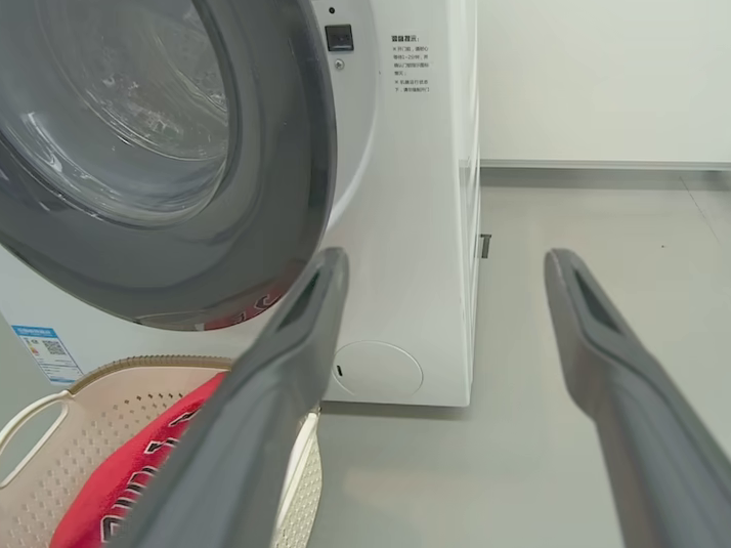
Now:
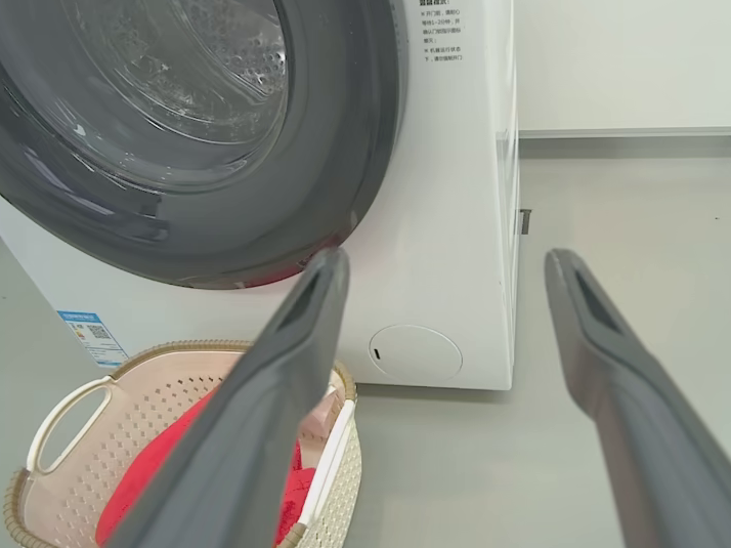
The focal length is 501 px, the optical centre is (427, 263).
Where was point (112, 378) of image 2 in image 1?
[69, 393]
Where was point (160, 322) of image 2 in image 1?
[115, 341]
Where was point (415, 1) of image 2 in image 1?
[387, 37]
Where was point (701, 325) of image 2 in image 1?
[648, 345]
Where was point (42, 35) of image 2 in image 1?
[15, 48]
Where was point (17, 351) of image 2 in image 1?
out of view
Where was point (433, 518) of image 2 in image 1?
[392, 533]
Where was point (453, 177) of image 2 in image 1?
[417, 200]
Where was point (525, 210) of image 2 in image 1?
[485, 235]
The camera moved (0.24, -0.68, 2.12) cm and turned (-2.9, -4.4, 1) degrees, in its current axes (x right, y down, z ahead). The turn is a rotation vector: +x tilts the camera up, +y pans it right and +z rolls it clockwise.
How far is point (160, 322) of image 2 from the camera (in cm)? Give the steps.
In image 1: (115, 341)
Lens distortion: small
Without the rotation = (115, 341) rotated by (2.9, 4.4, -1) degrees = (169, 317)
Shift in x = 169 − 160 = 9 px, too small to triangulate
Depth by eye ≈ 58.8 cm
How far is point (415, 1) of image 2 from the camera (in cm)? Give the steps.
In image 1: (387, 37)
Lens distortion: small
Without the rotation = (387, 37) rotated by (2.9, 4.4, -1) degrees = (421, 7)
Shift in x = 421 − 415 = 6 px, too small to triangulate
Depth by eye ≈ 34.2 cm
